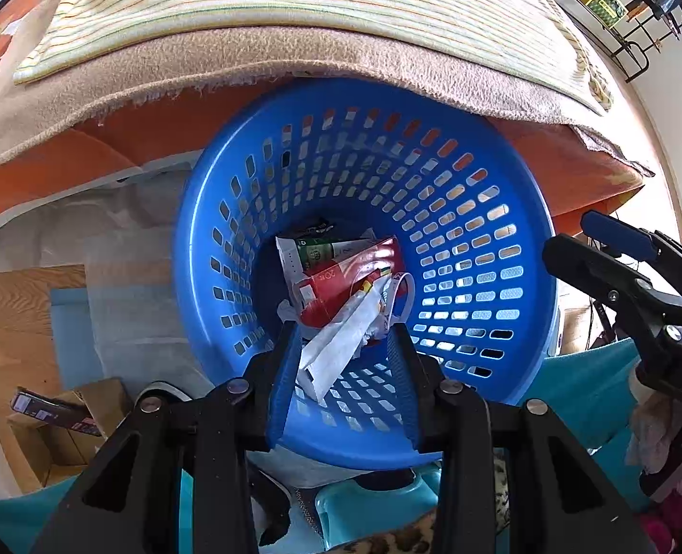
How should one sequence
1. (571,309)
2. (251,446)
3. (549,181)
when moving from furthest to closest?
(571,309), (549,181), (251,446)

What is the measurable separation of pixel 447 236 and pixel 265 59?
250 millimetres

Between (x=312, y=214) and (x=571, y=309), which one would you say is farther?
(x=571, y=309)

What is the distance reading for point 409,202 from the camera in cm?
30.9

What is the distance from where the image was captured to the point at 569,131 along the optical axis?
0.144m

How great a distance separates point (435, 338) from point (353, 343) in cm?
9.6

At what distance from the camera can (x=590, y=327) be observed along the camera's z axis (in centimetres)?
53.3

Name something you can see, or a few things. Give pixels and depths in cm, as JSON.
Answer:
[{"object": "white wrapper", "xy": [336, 351], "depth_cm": 22.3}, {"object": "green-and-white carton", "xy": [312, 251], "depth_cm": 33.5}, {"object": "red carton", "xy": [341, 283], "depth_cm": 31.0}, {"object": "blue perforated plastic basket", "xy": [437, 192], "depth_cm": 26.8}]

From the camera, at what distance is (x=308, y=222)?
368mm

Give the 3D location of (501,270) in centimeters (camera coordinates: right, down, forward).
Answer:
(13.7, -0.3, 22.5)

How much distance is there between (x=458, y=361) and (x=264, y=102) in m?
0.237

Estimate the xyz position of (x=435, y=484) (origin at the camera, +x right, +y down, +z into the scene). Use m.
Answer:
(0.144, 0.326, 0.358)

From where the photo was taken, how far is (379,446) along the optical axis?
143mm

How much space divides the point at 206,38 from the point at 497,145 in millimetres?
201

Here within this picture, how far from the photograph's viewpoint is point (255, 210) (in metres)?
0.242

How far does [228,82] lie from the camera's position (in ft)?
0.293

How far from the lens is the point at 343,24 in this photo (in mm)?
89

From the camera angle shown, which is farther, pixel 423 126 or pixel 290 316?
pixel 290 316
